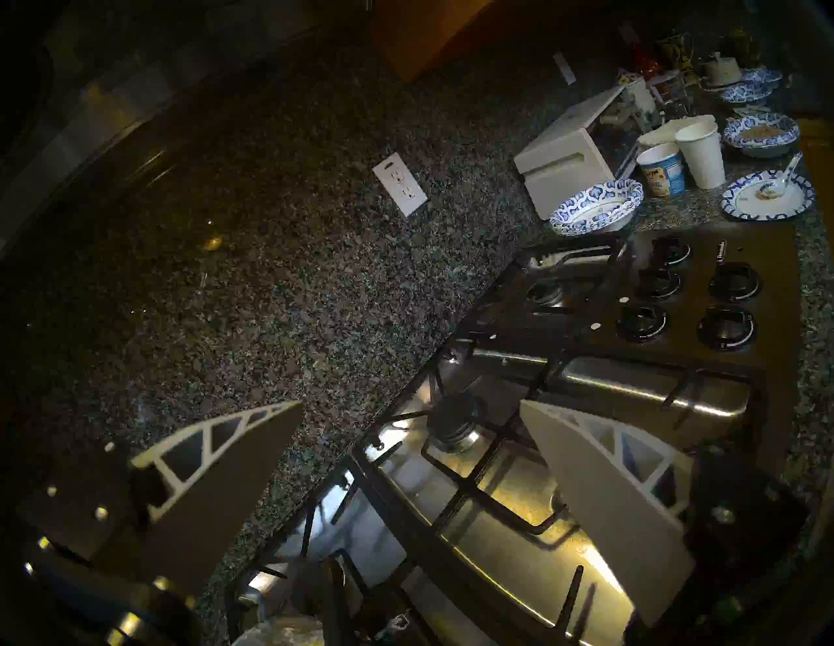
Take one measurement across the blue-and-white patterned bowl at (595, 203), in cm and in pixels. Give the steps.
True span ≈ 17.9 cm
Edges: (551, 225), (642, 190)
Span in the image = √((642 - 551)² + (225 - 190)²) = 97 px
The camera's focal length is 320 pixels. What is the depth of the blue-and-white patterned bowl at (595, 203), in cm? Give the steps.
Distance from the camera = focal length × true span / span in the image = 320 × 17.9 / 97 = 59.1 cm
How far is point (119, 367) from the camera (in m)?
0.397
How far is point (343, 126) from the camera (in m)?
0.549
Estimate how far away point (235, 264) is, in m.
0.477
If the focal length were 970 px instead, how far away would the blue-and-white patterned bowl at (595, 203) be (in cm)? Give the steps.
Distance from the camera = focal length × true span / span in the image = 970 × 17.9 / 97 = 179.0 cm
